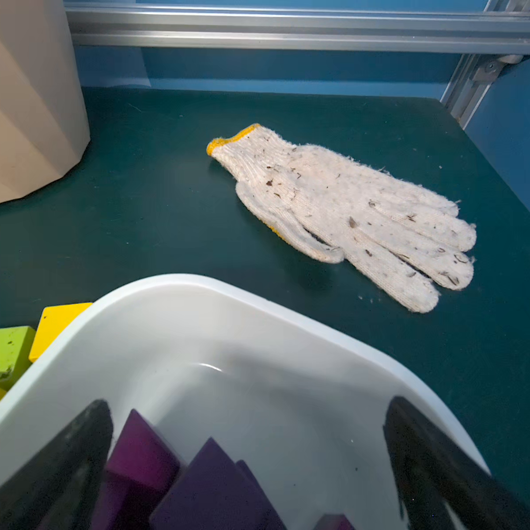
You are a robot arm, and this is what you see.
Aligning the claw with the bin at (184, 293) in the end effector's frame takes 2.8 centimeters left and 0.7 centimeters up.
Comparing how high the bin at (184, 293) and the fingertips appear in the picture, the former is higher.
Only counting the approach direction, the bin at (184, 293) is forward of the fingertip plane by 5.5 centimeters.
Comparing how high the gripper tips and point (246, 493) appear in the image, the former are higher.
